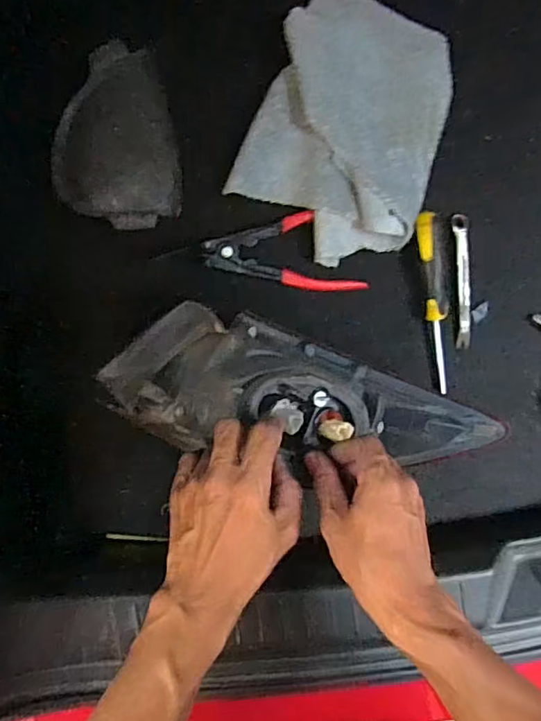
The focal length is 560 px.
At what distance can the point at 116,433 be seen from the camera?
59.6 centimetres

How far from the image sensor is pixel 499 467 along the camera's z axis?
61.9 centimetres

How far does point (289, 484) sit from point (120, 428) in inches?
9.49

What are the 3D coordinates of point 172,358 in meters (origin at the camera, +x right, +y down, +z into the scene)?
(-0.086, -0.002, 0.490)

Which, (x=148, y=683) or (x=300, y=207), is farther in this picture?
(x=300, y=207)

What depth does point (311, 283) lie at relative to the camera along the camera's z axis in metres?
0.591

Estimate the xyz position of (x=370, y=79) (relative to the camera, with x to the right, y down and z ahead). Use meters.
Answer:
(0.100, -0.282, 0.559)

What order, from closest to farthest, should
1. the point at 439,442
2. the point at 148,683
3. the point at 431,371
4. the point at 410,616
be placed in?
the point at 148,683 < the point at 410,616 < the point at 439,442 < the point at 431,371

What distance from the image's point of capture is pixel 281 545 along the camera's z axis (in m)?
0.409

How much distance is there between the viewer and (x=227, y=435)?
422 millimetres

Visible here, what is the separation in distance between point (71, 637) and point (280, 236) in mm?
423

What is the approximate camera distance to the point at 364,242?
59.1 cm

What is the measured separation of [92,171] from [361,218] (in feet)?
0.886

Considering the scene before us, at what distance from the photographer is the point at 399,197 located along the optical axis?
573mm

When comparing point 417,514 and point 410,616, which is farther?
point 417,514

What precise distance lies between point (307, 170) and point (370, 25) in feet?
0.511

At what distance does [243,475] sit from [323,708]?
0.374m

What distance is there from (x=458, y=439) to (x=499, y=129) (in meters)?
0.344

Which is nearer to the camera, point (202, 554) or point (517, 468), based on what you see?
point (202, 554)

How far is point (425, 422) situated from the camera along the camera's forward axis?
54.5 centimetres

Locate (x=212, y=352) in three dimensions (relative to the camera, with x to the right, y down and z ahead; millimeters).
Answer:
(-51, -7, 491)

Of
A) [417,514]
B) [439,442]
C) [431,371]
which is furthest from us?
[431,371]

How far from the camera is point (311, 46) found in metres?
0.552
